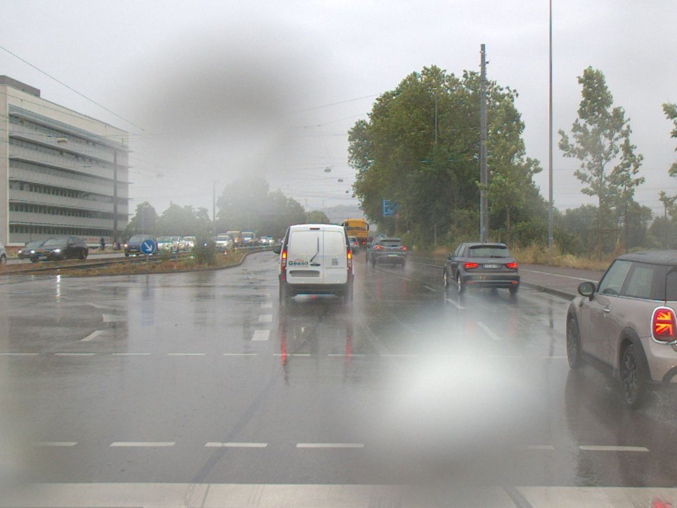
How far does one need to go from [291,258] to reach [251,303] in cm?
132

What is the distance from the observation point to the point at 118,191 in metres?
34.7

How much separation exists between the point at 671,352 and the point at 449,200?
186 ft

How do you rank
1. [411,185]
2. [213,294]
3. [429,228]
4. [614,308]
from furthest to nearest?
[429,228]
[411,185]
[213,294]
[614,308]

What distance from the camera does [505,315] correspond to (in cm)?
2300

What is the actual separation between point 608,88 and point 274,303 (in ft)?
75.5

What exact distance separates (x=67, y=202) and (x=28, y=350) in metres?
22.7

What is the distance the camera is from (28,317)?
17044 millimetres

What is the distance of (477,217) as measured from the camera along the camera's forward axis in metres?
58.2

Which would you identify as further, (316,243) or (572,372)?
(316,243)

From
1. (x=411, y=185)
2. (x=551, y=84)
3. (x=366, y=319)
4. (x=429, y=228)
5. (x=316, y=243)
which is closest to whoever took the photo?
(x=366, y=319)

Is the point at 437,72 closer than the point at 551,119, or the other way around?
the point at 551,119

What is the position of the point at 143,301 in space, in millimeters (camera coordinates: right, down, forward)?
(-7656, 1769, 34965)

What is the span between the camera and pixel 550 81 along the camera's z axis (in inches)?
1552

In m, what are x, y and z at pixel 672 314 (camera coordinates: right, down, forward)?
(2.85, 0.50, 7.27)

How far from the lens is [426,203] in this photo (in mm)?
68377

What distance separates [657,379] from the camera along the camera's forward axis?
7358mm

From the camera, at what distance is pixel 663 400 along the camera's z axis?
24.1ft

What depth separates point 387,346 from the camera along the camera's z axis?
1247 centimetres

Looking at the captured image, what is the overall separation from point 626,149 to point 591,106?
2.58 metres

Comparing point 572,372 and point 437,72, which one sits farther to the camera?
point 437,72

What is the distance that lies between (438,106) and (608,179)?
3204 cm

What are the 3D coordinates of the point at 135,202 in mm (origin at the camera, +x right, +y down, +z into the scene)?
(-7946, -1926, 34902)
